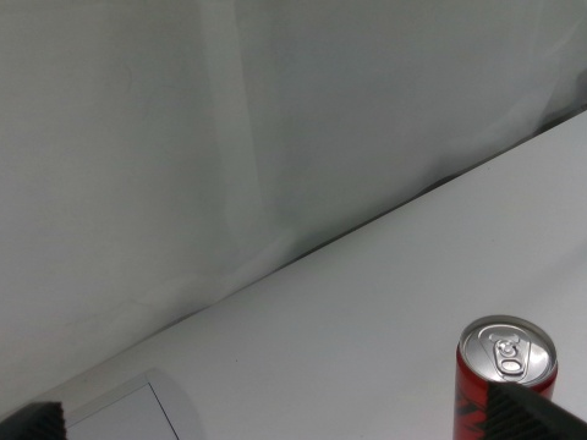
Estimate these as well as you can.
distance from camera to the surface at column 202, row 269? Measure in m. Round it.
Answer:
0.53 meters
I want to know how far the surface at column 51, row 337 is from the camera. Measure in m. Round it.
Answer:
0.47 meters
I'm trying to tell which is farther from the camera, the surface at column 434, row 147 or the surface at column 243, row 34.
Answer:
The surface at column 434, row 147
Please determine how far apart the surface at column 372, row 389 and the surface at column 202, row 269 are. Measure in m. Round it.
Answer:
0.19 meters
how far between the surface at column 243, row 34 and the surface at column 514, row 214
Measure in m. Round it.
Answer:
0.33 meters
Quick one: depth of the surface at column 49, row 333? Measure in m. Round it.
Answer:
0.47 meters
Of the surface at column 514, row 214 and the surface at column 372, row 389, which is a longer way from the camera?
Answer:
The surface at column 514, row 214
